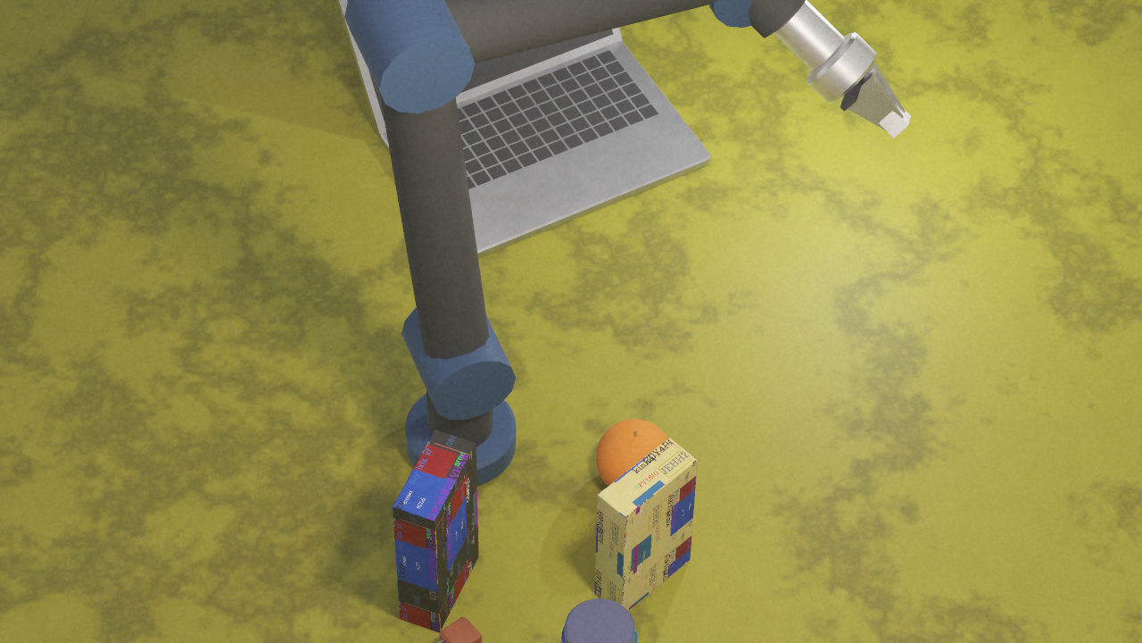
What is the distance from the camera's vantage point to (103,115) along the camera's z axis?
3.182 m

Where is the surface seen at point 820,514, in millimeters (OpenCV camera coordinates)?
(248, 192, 2849)

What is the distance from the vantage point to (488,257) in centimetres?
305.7

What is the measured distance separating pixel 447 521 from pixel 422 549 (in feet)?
0.113

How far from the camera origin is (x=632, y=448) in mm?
2813

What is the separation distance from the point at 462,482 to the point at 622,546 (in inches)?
6.35

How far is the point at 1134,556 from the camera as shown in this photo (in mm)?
2821

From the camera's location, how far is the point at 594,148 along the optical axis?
10.309 feet

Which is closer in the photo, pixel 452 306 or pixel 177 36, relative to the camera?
pixel 452 306

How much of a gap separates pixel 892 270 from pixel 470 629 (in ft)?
2.117

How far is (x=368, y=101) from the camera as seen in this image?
10.316 ft

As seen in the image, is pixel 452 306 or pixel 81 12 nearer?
pixel 452 306

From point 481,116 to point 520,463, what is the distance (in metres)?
0.468

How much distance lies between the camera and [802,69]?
323.9 cm

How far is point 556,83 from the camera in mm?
3204

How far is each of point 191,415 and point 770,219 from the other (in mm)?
659

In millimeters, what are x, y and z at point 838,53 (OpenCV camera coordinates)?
(255, -256, 2739)

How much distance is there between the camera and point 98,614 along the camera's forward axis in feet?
9.076

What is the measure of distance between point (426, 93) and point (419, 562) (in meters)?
0.487

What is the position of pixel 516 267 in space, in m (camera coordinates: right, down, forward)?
(-0.058, -0.057, 3.049)
